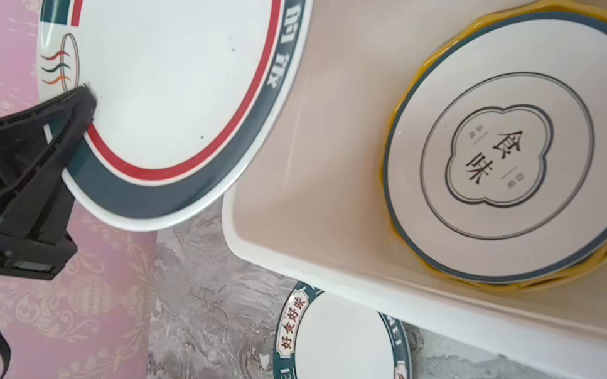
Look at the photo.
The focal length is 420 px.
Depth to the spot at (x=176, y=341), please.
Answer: 708 millimetres
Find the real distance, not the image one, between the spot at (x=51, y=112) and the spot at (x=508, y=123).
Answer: 310 millimetres
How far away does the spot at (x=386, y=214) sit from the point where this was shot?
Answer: 395 millimetres
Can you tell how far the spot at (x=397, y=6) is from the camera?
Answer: 343 millimetres
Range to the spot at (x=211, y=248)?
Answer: 690 millimetres
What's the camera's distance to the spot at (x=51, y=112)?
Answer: 212 millimetres
